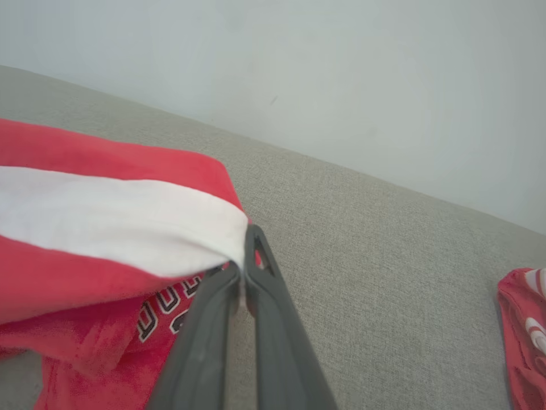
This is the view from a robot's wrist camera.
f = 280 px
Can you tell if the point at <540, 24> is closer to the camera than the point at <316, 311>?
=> no
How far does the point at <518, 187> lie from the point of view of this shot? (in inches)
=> ~19.1 inches
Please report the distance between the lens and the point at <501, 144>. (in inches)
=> ~18.0 inches
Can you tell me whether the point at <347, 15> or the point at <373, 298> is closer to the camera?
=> the point at <373, 298>
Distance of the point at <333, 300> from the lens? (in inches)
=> ~7.7 inches
